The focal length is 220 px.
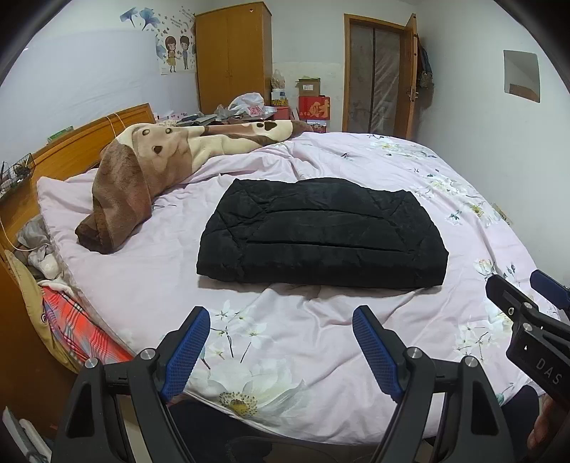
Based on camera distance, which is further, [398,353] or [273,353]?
[273,353]

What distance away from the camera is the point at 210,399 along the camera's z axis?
9.54 inches

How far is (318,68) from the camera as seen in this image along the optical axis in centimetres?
204.2

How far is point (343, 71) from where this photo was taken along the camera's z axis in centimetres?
203.5

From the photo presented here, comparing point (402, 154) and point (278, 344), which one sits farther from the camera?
point (402, 154)

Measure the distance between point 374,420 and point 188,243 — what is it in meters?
0.538

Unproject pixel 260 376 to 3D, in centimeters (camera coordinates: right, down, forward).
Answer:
(-3.0, 17.4, 26.5)

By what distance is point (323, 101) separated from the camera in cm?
224.2

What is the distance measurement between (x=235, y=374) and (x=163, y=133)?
2.774ft

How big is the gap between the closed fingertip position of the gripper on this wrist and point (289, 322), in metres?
0.229

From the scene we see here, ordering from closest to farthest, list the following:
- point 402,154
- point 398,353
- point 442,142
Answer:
point 398,353 → point 402,154 → point 442,142

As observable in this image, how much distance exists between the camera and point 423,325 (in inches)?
12.50

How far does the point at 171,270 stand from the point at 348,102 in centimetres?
296.9

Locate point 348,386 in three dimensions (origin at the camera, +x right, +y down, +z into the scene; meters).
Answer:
(0.093, 0.193, 0.256)

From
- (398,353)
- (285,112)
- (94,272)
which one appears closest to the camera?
(398,353)

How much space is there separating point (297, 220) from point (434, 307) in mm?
318

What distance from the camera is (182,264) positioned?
0.462 meters

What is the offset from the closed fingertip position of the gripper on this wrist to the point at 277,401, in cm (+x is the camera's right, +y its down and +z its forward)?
(-0.7, 16.7, 10.9)

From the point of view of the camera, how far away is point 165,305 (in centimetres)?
36.1

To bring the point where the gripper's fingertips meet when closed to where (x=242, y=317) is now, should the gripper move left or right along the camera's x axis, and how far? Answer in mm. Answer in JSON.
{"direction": "left", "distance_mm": 64}

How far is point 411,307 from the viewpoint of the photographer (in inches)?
13.49

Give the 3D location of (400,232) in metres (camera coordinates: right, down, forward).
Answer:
(0.227, -0.033, 0.382)

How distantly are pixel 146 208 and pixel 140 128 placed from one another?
0.371 metres

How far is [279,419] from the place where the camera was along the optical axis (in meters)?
0.227

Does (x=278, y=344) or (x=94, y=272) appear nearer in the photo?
(x=278, y=344)

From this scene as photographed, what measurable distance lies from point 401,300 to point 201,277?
0.394 meters

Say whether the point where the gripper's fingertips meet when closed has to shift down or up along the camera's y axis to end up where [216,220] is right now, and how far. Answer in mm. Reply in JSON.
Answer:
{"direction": "up", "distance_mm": 96}
